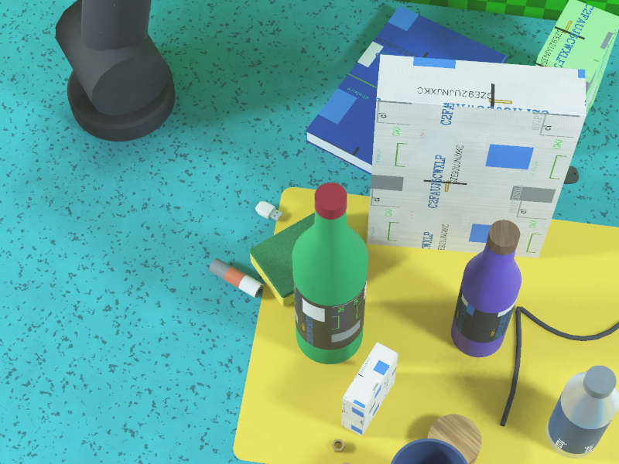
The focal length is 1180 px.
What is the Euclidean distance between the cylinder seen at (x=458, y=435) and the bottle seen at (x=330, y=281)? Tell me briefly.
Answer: Looks like 0.24m.
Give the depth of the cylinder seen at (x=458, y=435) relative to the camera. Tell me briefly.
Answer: About 1.26m.
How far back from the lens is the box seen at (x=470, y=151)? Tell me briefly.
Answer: 1.21m, roughly.
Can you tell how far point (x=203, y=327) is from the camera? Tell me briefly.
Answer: Its depth is about 1.35m.
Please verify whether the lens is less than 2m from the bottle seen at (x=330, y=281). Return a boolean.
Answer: true
